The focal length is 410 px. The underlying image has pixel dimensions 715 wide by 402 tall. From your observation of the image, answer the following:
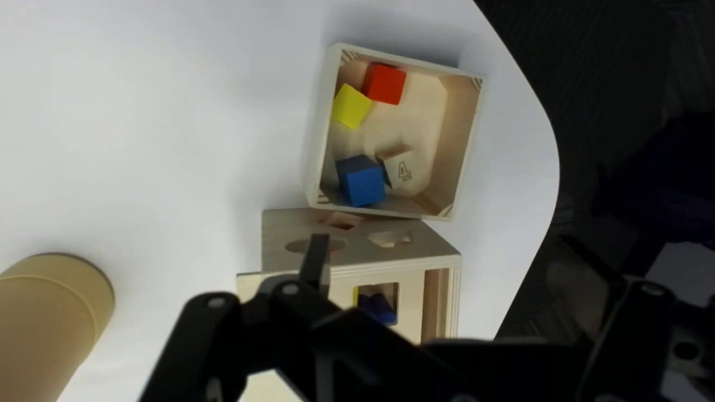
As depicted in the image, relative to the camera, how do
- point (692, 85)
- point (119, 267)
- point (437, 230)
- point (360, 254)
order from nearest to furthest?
point (360, 254)
point (119, 267)
point (437, 230)
point (692, 85)

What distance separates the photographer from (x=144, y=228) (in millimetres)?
376

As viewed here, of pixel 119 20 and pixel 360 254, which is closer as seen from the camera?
pixel 360 254

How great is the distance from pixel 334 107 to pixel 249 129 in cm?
8.1

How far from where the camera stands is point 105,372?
402 millimetres

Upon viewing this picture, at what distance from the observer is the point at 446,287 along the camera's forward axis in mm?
302

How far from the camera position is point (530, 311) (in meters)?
1.591

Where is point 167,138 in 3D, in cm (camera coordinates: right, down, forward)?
(-16.9, -5.7, 36.0)

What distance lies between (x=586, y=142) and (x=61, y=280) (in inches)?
56.32

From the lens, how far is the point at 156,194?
37.0 cm

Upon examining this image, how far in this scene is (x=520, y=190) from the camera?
45.5 centimetres

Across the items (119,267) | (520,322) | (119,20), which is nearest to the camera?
(119,20)

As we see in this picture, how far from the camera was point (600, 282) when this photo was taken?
0.415 feet

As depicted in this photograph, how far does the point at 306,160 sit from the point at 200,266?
14.6 centimetres

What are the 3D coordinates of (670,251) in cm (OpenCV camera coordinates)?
(104.4, 16.4, 138.0)

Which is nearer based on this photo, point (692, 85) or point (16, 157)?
point (16, 157)

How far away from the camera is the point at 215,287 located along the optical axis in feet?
1.335

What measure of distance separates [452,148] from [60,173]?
0.343 meters

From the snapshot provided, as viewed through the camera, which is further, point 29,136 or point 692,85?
point 692,85

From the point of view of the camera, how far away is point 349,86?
1.152ft

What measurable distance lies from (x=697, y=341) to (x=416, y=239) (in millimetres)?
219

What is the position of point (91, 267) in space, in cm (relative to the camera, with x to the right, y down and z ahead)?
(-24.0, 5.8, 36.8)

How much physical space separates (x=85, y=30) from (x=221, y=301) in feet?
1.072
